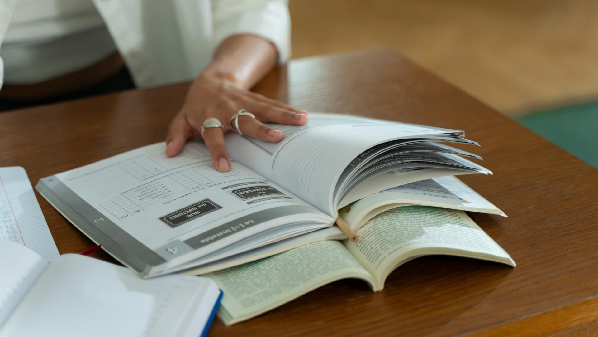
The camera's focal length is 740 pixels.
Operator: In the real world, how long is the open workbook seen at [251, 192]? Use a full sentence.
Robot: In the real world, the longest dimension of the open workbook seen at [251, 192] is about 39.0 cm.
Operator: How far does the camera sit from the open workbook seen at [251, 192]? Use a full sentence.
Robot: From where the picture was taken, the open workbook seen at [251, 192] is about 71.5 cm away.
